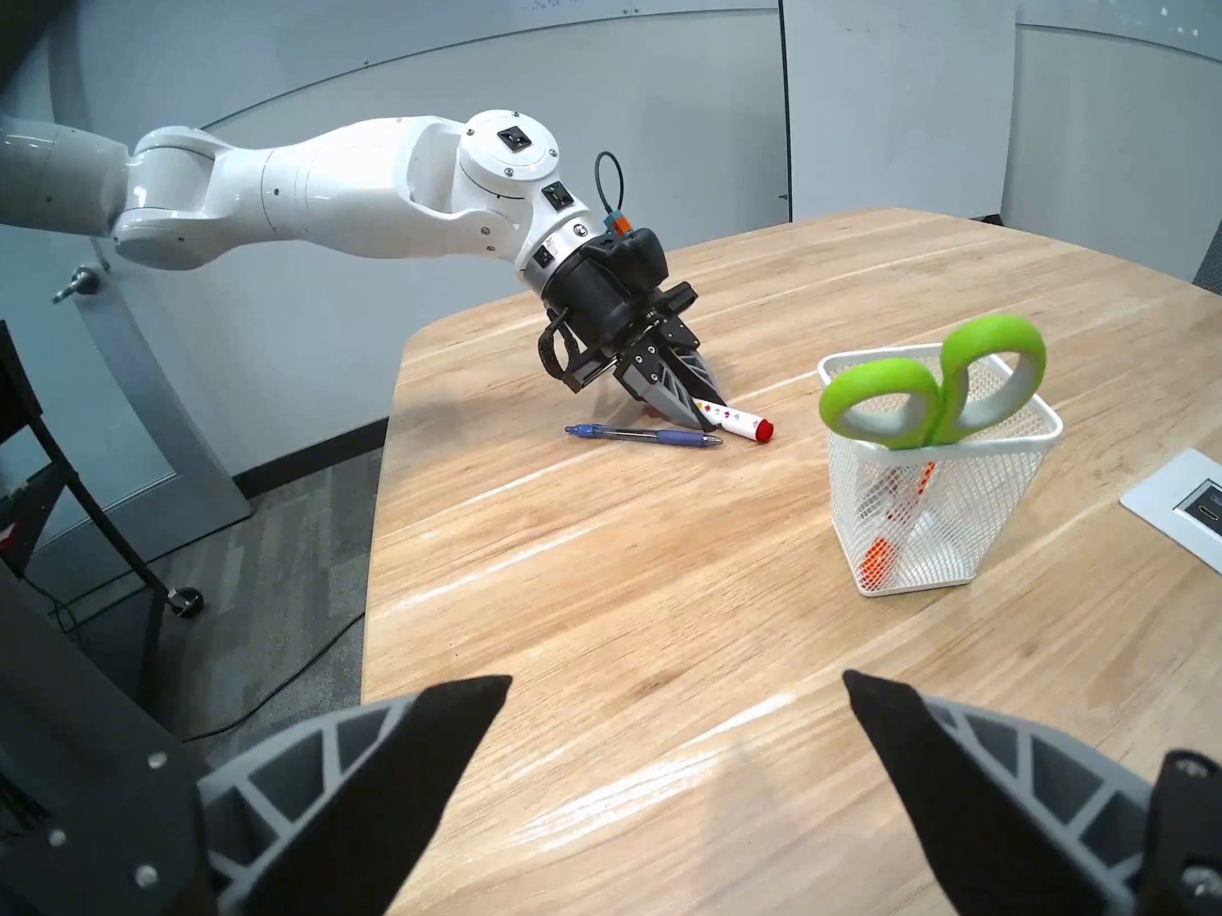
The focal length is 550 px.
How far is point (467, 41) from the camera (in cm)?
139.8
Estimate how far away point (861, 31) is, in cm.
160.6
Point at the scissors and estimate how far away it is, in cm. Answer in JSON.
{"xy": [934, 414], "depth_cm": 19.9}
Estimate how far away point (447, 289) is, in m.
1.832
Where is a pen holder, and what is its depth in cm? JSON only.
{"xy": [919, 514], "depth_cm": 25.6}
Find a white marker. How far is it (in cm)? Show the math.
Position in the image: (733, 421)
Opposite edges: (699, 409), (772, 434)
Size in the image = √((772 - 699)² + (434 - 409)²) = 77 px
Physical size ≈ 6.4 cm
Distance from the camera = focal length × physical size / size in the image = 550 × 6.4 / 77 = 45.7 cm
